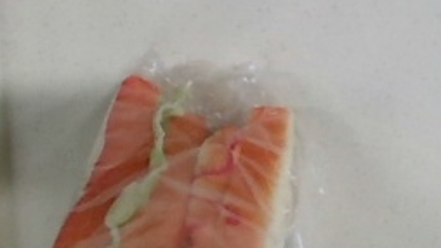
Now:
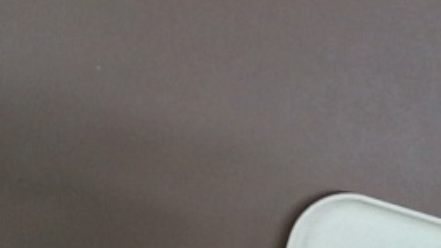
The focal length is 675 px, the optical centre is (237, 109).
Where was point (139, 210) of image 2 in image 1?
out of view
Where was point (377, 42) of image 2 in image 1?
out of view
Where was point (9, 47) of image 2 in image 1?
out of view
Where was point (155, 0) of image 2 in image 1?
out of view
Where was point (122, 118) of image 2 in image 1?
out of view
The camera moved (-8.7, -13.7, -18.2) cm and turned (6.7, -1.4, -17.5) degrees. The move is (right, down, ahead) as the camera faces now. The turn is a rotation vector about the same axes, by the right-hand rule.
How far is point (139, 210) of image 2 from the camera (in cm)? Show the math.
In image 1: out of view, so can't triangulate
Depth by eye ~ 39.5 cm
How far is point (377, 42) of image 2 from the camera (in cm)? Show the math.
In image 1: out of view, so can't triangulate
Depth by eye ~ 38.8 cm
